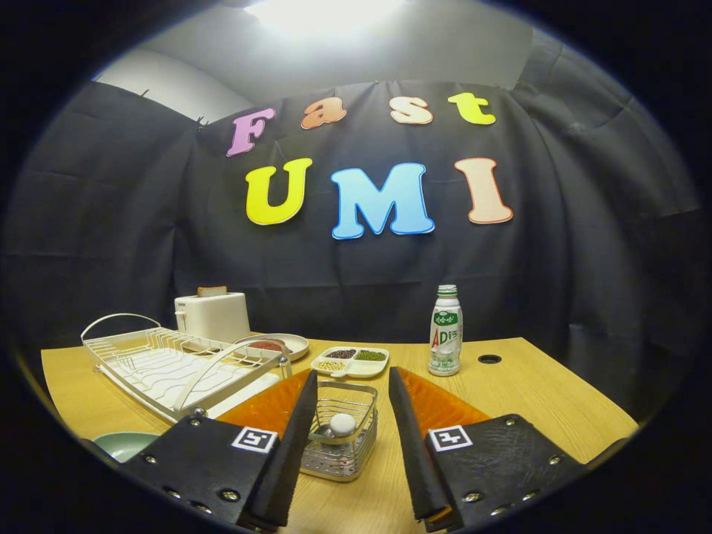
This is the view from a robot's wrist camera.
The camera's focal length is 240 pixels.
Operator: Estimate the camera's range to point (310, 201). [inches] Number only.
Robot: 33.7
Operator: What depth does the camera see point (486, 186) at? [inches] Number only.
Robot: 28.7
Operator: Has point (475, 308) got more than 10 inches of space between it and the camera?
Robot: yes
